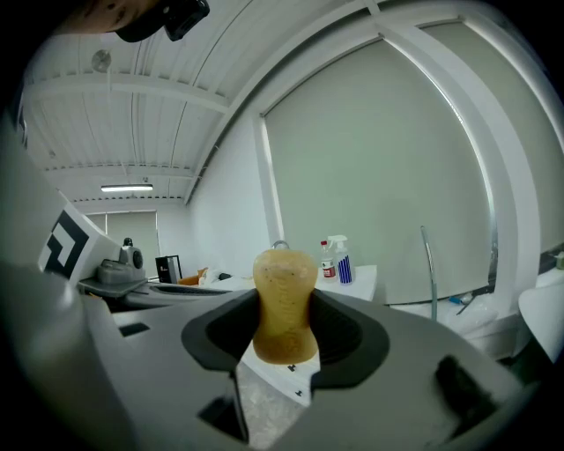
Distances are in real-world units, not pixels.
the spot at (264,304) ↔ the spot at (189,221) distance	485.7cm.
distance camera to the spot at (350,120)	76.1cm.
spatial distance the spot at (264,158) to the spot at (256,139)	25.2cm.
camera proximity the spot at (189,221) vs the spot at (264,304)	The spot at (264,304).
farther from lens, the spot at (264,158) or the spot at (276,281)	The spot at (264,158).
the spot at (292,300) observed depth	9.8cm.
the spot at (256,139) distance to camera	126.9cm.
the spot at (276,281)–the spot at (292,300) distance	2.0cm.
